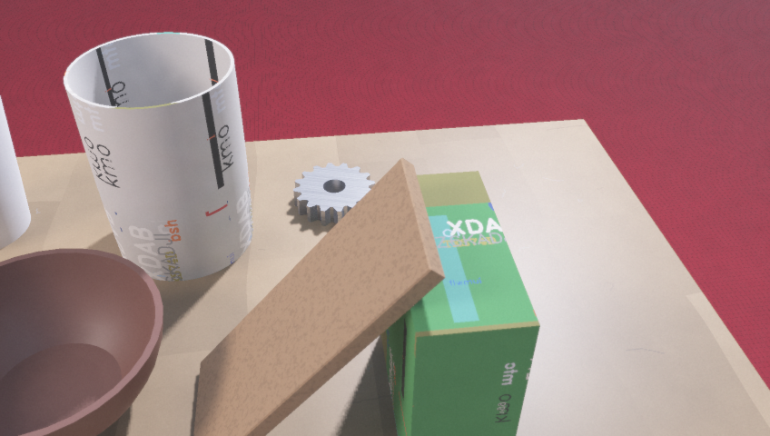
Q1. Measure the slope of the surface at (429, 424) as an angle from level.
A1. 90 deg

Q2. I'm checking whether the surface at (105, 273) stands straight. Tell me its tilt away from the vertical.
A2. 16 deg

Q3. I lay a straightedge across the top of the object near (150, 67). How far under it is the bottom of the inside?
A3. 3.8 in

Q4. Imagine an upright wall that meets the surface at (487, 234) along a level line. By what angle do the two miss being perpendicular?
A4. 0 deg

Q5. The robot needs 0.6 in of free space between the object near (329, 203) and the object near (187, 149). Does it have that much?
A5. yes

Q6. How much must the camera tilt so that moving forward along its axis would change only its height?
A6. 51 deg

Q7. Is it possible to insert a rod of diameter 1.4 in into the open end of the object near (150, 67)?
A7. yes

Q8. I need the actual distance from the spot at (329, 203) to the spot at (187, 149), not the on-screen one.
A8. 3.9 in

